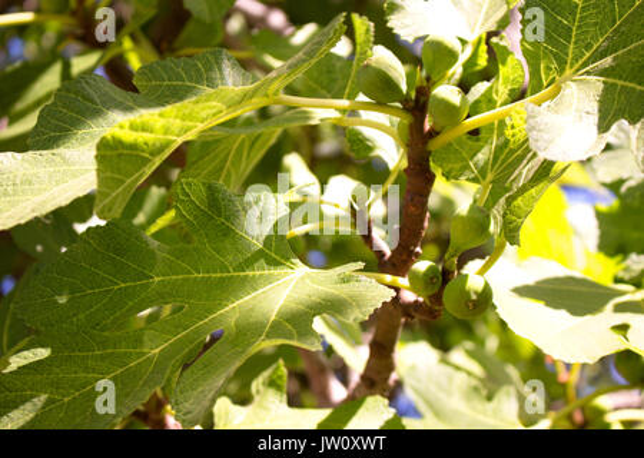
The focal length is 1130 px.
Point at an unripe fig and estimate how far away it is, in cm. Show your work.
Pixel: (382, 76)
Edge pixels: (374, 46), (389, 102)
Apparent size = √((389 − 374)² + (102 − 46)²) = 58 px
True size ≈ 2.9 cm
Depth = focal length × true size / apparent size = 1130 × 2.9 / 58 = 56.5 cm
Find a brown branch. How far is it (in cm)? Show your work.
Pixel: (401, 256)
Edge pixels: (378, 391), (427, 90)
Apparent size = √((427 − 378)² + (391 − 90)²) = 305 px
True size ≈ 16.4 cm
Depth = focal length × true size / apparent size = 1130 × 16.4 / 305 = 60.8 cm
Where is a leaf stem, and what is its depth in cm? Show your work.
Pixel: (341, 105)
Edge pixels: (272, 98), (411, 116)
Apparent size = √((411 − 272)² + (116 − 98)²) = 140 px
True size ≈ 7.1 cm
Depth = focal length × true size / apparent size = 1130 × 7.1 / 140 = 57.3 cm
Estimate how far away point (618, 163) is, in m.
0.783
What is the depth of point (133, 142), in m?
0.495
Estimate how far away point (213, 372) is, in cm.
51.6
